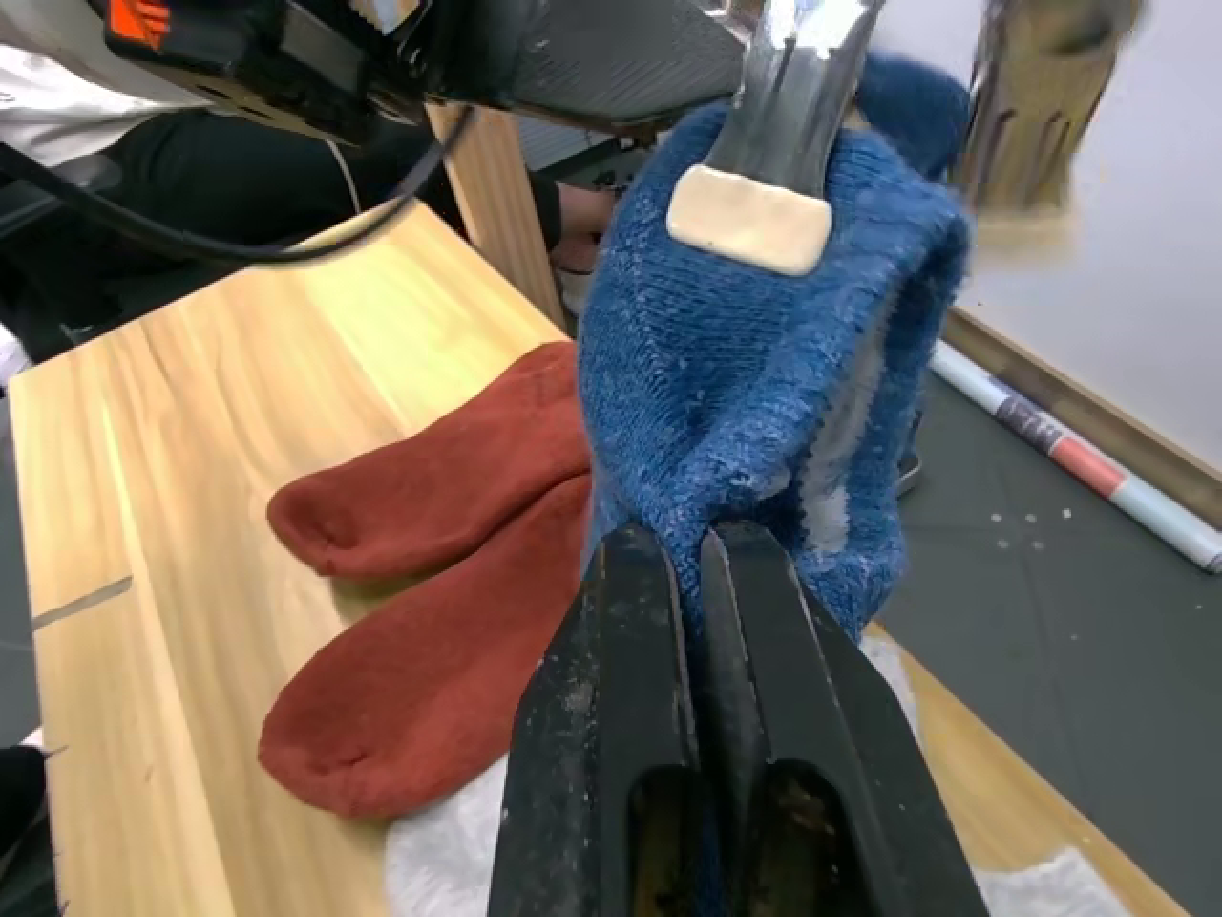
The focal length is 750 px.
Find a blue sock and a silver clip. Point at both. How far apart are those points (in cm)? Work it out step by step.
Blue sock: pixel (764, 383), depth ≈ 10.1 cm
Silver clip: pixel (787, 106), depth ≈ 10.9 cm
Difference in the image plane ≈ 4.2 cm
Depth difference = 10.9 − 10.1 = 0.8 cm
Distance = √(difference in the image plane² + depth difference²) = √(4.2² + 0.8²) = 4.3 cm
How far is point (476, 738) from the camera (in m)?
0.263
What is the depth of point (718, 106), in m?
0.121
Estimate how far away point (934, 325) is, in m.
0.115
